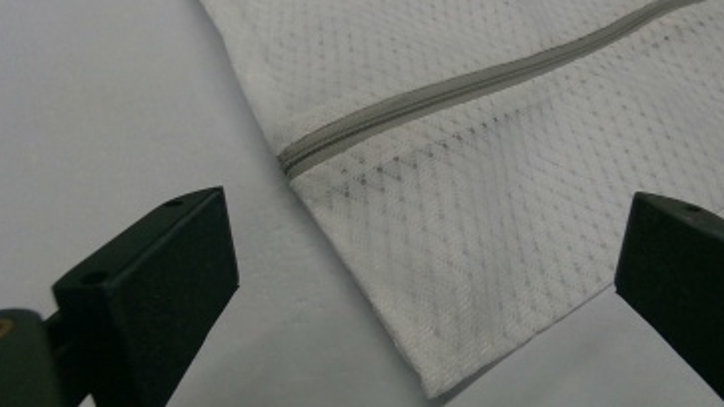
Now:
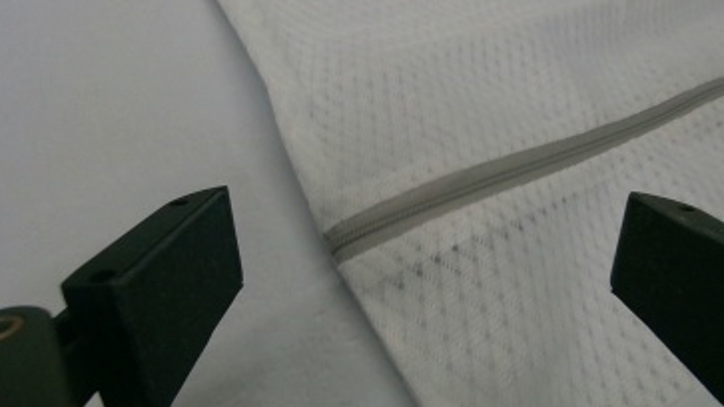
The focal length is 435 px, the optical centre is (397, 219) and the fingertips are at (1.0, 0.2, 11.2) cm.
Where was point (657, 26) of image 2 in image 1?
out of view
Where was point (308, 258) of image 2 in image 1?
[267, 183]
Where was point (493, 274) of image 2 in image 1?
[431, 177]
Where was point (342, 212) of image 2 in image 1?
[291, 135]
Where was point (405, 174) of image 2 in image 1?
[350, 99]
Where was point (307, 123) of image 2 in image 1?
[262, 66]
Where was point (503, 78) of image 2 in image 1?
[448, 13]
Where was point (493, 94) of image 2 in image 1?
[438, 28]
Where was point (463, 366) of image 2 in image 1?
[402, 254]
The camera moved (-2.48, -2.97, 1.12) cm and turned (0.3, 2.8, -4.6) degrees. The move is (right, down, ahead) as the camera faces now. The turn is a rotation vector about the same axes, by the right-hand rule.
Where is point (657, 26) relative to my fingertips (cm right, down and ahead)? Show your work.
Match in image 1: out of view, so can't triangulate
Depth ≈ 22.8 cm
Right of the camera ≈ 13.8 cm
Down from the camera ≈ -10.2 cm
Offset = (right, down, depth) − fingertips = (13.8, -10.2, 22.8) − (1.0, 0.2, 11.2) = (12.8, -10.4, 11.6) cm
Between the fingers? no
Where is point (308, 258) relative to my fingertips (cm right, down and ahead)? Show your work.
Match in image 1: (267, 183)
Lens distortion: small
Without the rotation = (267, 183) rotated by (-0.3, -2.8, 4.6) degrees = (247, 173)
Disparity in y = 173 − 258 = -85 px
Pixels from centre = 173 − 219 = -46 px
Depth = (focal length × move down − pixels from centre × move ahead) / disparity = (435 × (-2.97) − (-46) × 1.12) / (-85) = (-1291.95 − (-51.52)) / (-85) = -1240.43 / (-85) = 14.6 cm
Right of the camera = (x − centre x) × depth / focal length = (308 − 397) × 14.6 / 435 = -3.0 cm
Down from the camera = (y − centre y) × depth / focal length = (258 − 219) × 14.6 / 435 = 1.3 cm
Offset = (right, down, depth) − fingertips = (-3.0, 1.3, 14.6) − (1.0, 0.2, 11.2) = (-4.0, 1.1, 3.4) cm
Between the fingers? no
